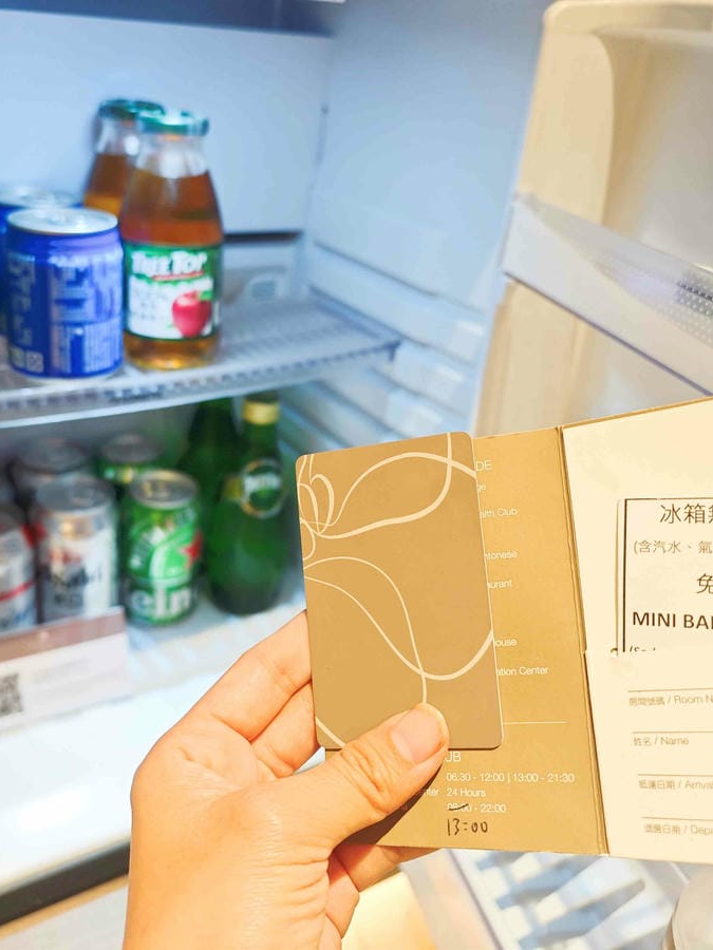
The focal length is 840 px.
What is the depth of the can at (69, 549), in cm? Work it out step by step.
Edges: (70, 477), (84, 617)
Physical size: about 11.8 cm
Apparent size = sqrt((84 - 70)^2 + (617 - 477)^2) = 141 px
Distance = focal length * physical size / apparent size = 840 * 11.8 / 141 = 70.3 cm
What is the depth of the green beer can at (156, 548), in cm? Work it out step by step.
Edges: (161, 468), (161, 626)
Physical size: about 13.6 cm
Apparent size = 626 - 468 = 158 px
Distance = focal length * physical size / apparent size = 840 * 13.6 / 158 = 72.3 cm
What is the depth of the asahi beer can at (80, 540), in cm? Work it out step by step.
Edges: (70, 477), (83, 617)
Physical size: about 11.8 cm
Apparent size = sqrt((83 - 70)^2 + (617 - 477)^2) = 141 px
Distance = focal length * physical size / apparent size = 840 * 11.8 / 141 = 70.3 cm
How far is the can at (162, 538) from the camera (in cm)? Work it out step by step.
Edges: (162, 468), (162, 626)
Physical size: about 13.6 cm
Apparent size = 626 - 468 = 158 px
Distance = focal length * physical size / apparent size = 840 * 13.6 / 158 = 72.3 cm
